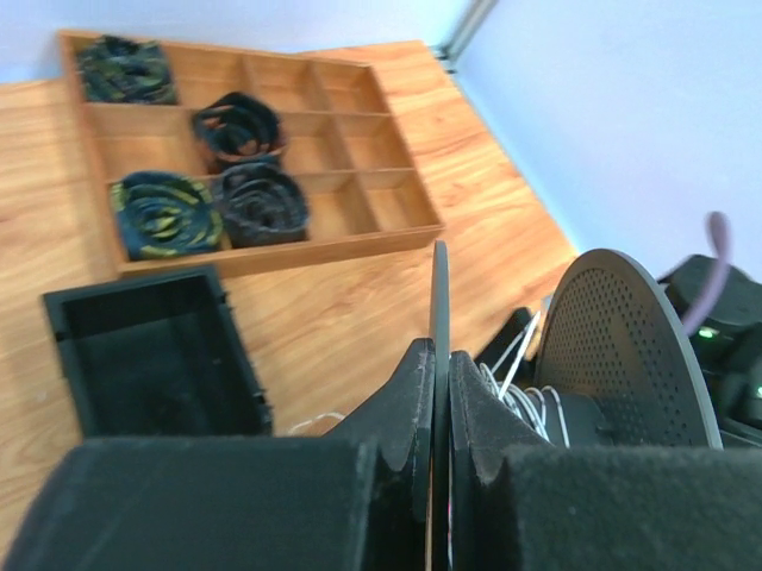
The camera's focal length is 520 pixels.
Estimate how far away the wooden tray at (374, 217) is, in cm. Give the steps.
Physical span ~ 34.8 cm
Edges: (84, 153), (411, 156)
Apparent span = sqrt((411 - 84)**2 + (156 - 153)**2) = 327 px
Distance from the camera = focal length * physical span / apparent span = 520 * 34.8 / 327 = 55.3 cm
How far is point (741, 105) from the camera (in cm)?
66.0
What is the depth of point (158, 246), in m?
0.431
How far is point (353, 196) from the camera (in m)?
0.608
